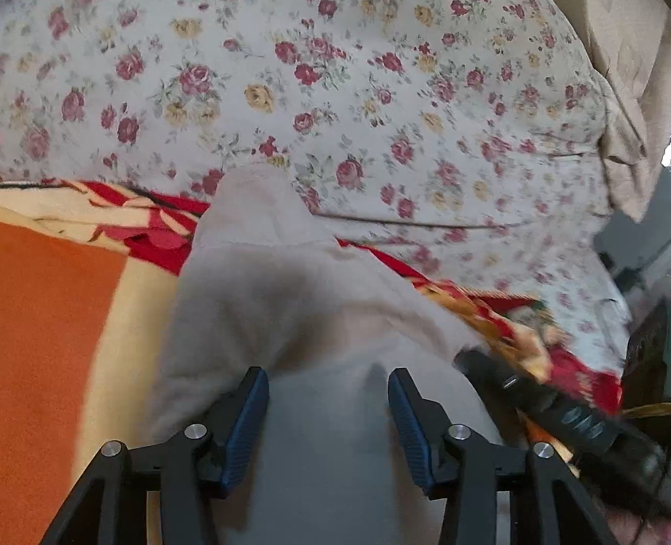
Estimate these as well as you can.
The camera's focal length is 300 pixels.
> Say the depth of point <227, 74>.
188 millimeters.
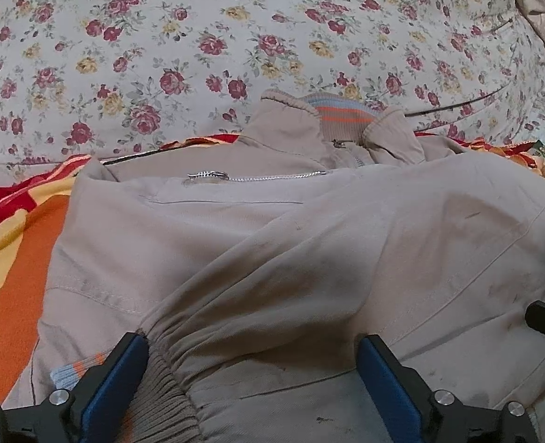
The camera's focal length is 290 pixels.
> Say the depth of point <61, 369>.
81 millimeters.
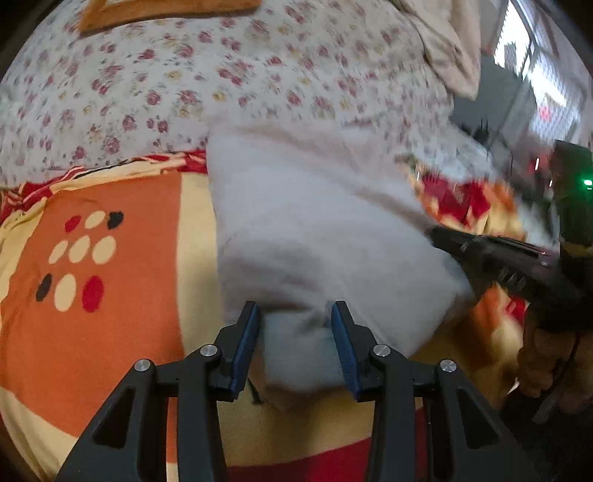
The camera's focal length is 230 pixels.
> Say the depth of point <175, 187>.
259 millimeters.
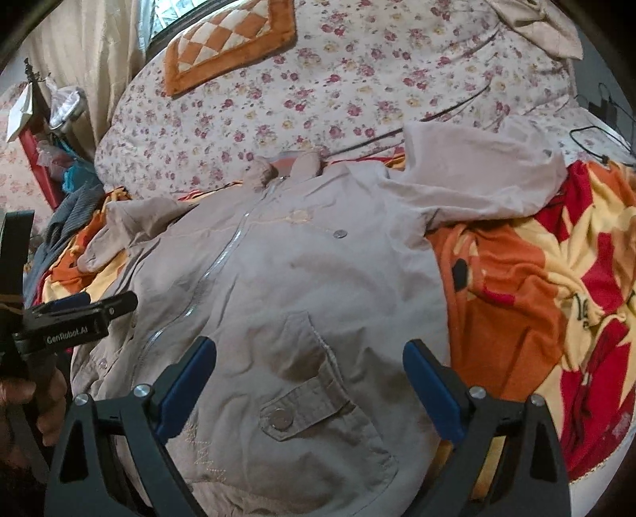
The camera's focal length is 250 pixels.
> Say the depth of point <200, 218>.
401 millimeters.
